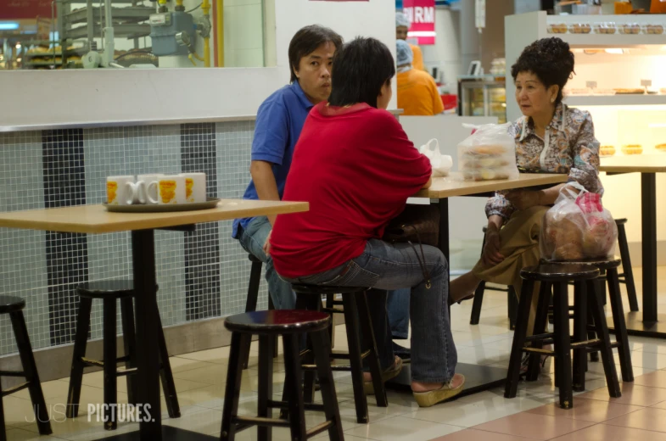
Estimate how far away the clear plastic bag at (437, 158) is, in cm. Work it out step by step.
Endpoints: (428, 140), (446, 175)
True span ≈ 17.4 cm
Span in the image = √((446 - 428)² + (175 - 140)²) = 39 px
Focal length ≈ 990 px
Depth = focal length × true span / span in the image = 990 × 17.4 / 39 = 441.7 cm
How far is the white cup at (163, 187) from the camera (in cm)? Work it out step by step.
Endpoints: (146, 189), (185, 189)
True span ≈ 12.0 cm
Span in the image = 185 - 146 = 39 px
Depth = focal length × true span / span in the image = 990 × 12.0 / 39 = 304.6 cm
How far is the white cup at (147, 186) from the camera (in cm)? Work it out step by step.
Endpoints: (163, 174), (137, 202)
True span ≈ 11.6 cm
Span in the image = √((163 - 137)² + (202 - 174)²) = 38 px
Depth = focal length × true span / span in the image = 990 × 11.6 / 38 = 302.2 cm
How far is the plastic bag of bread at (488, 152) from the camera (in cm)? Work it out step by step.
Endpoints: (457, 152), (515, 152)
True span ≈ 23.8 cm
Span in the image = 515 - 457 = 58 px
Depth = focal length × true span / span in the image = 990 × 23.8 / 58 = 406.2 cm
